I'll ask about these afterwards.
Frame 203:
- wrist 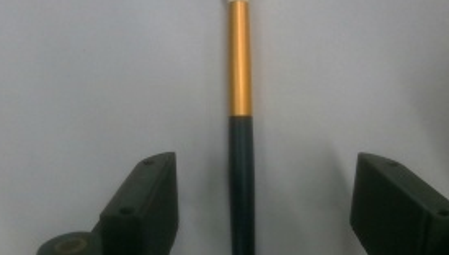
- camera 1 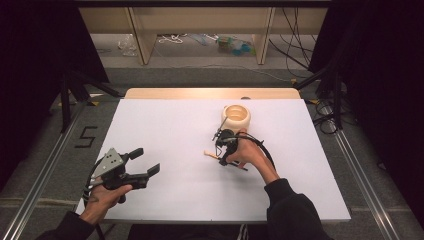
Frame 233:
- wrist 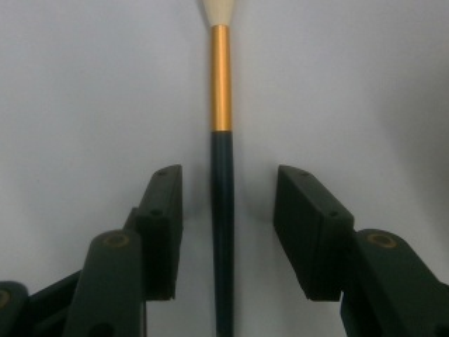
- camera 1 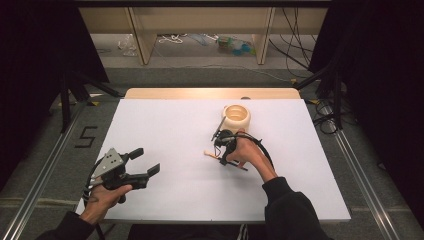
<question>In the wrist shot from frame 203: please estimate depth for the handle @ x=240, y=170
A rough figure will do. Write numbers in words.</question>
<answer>Eleven centimetres</answer>
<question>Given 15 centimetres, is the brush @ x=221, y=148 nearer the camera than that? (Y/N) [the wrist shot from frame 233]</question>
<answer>Y</answer>
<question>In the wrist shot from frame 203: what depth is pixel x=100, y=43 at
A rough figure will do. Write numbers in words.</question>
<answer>Twelve centimetres</answer>
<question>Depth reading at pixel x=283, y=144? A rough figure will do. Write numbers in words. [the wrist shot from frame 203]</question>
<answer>Twelve centimetres</answer>
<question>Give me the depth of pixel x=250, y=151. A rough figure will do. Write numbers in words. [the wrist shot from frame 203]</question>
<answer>Eleven centimetres</answer>
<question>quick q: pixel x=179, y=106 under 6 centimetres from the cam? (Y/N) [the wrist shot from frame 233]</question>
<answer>N</answer>
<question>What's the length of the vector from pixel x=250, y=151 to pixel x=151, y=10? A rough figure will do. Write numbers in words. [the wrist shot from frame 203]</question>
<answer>Six centimetres</answer>
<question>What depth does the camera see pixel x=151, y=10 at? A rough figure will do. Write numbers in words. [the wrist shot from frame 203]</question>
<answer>Twelve centimetres</answer>
